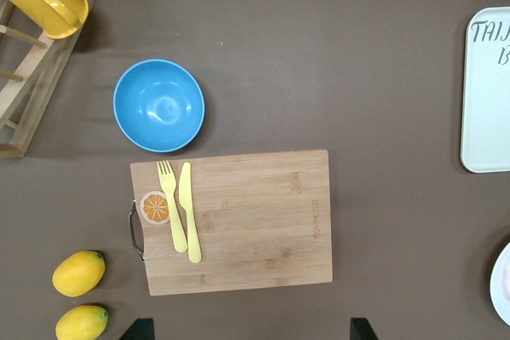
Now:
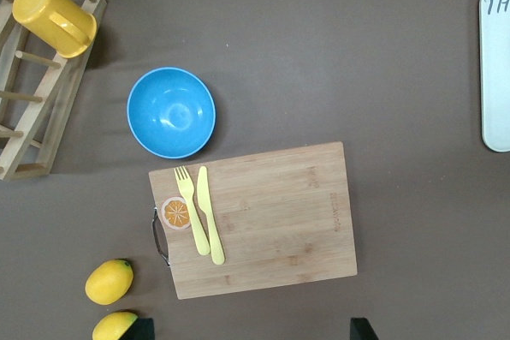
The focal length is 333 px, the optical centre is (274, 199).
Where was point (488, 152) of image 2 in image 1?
[464, 172]
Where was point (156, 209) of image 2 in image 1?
[134, 202]
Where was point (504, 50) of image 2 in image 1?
[486, 76]
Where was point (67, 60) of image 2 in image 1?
[53, 41]
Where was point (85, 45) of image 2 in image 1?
[74, 28]
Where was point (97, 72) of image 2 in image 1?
[85, 56]
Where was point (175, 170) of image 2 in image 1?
[158, 163]
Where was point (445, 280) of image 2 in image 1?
[415, 292]
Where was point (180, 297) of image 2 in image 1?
[152, 293]
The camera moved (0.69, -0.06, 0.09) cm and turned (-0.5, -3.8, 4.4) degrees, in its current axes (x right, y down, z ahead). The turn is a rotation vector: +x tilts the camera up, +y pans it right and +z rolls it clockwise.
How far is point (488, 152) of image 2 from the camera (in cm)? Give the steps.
In image 1: (464, 172)
Lens distortion: small
Corrected for the turn = (464, 172) rotated by (0.5, 3.8, -4.4) degrees = (492, 152)
Disparity in x = 492 − 488 = 4 px, too small to triangulate
Depth by eye ≈ 55.9 cm
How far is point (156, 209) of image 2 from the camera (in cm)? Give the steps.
In image 1: (134, 202)
Lens distortion: small
Corrected for the turn = (134, 202) rotated by (0.5, 3.8, -4.4) degrees = (160, 209)
Disparity in x = 160 − 156 = 4 px, too small to triangulate
Depth by eye ≈ 57.4 cm
